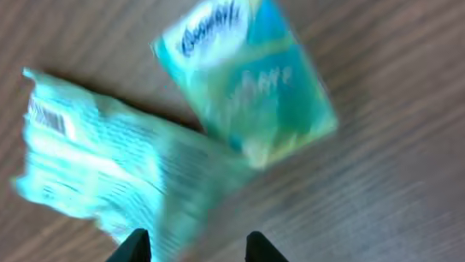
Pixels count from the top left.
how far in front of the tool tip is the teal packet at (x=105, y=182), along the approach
About 70 millimetres

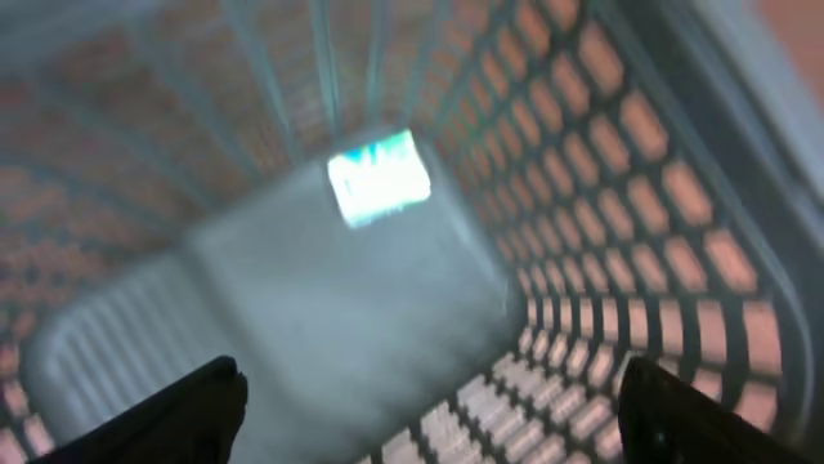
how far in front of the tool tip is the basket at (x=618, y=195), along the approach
About 128 millimetres

